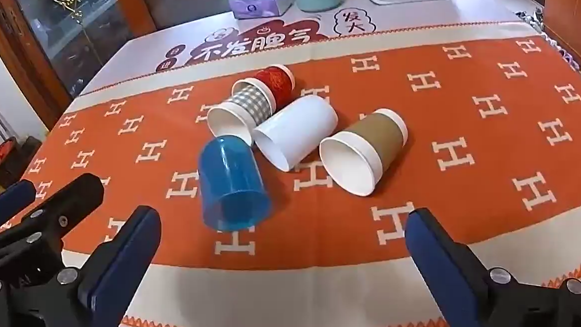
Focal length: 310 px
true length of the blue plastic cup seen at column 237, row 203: 10.8 cm
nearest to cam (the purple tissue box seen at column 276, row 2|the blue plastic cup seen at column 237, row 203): The blue plastic cup
